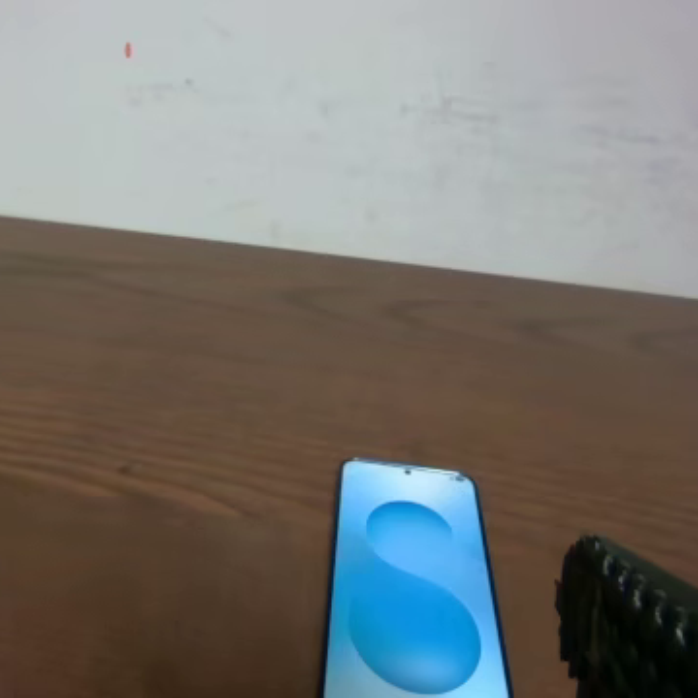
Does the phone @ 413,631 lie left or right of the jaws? Right
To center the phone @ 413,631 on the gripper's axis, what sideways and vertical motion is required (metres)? Right 0.061 m, down 0.151 m
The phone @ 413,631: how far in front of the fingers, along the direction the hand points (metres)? 0.115 m
